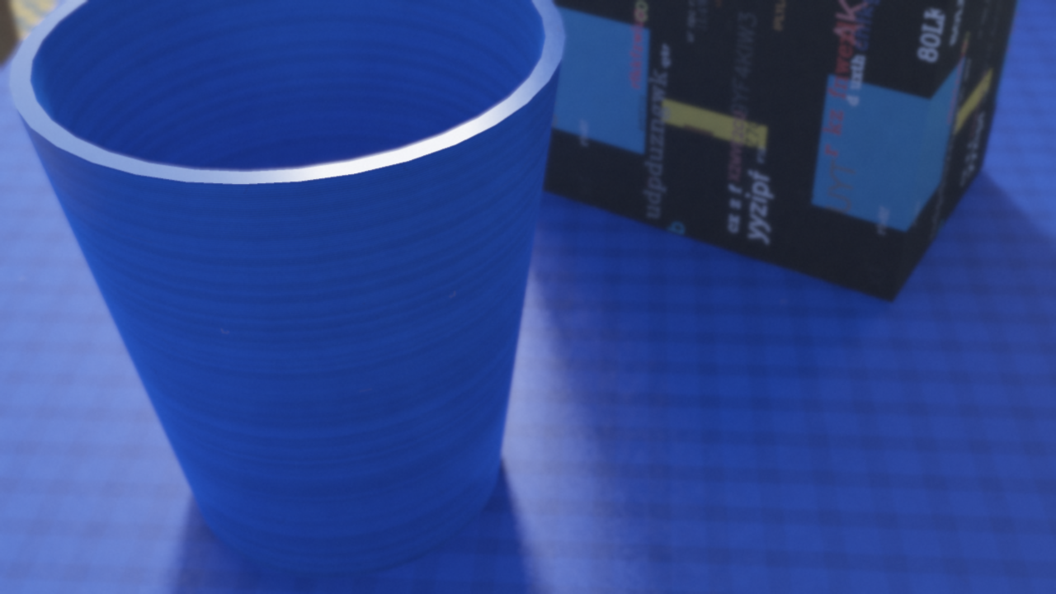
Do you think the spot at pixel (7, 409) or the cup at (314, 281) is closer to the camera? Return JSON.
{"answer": "cup at (314, 281)"}

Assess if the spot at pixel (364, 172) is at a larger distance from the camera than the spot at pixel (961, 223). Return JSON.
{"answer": false}

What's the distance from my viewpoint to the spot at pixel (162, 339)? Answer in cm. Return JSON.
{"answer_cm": 19.6}

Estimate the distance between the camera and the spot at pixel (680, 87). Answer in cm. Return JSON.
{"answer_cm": 29.1}

